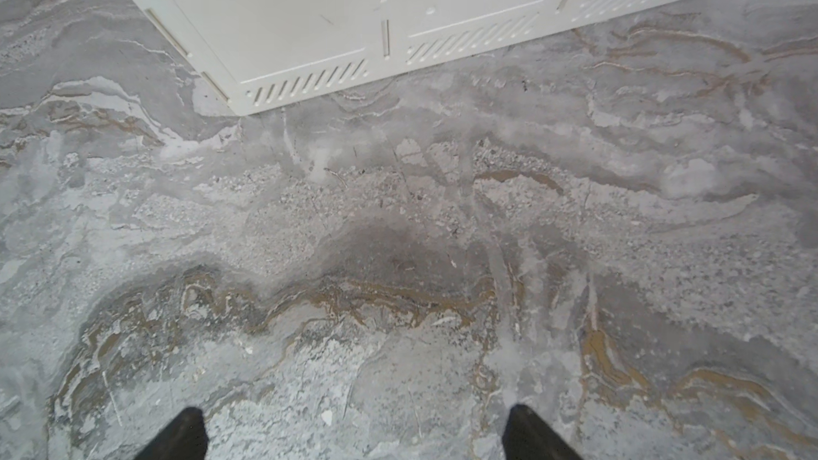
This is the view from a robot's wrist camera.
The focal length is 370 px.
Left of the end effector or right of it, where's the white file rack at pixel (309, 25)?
Left.
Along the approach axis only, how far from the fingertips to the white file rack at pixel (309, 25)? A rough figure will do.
10 centimetres.
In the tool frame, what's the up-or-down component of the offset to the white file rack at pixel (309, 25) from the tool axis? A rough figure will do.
Up: 9 centimetres.
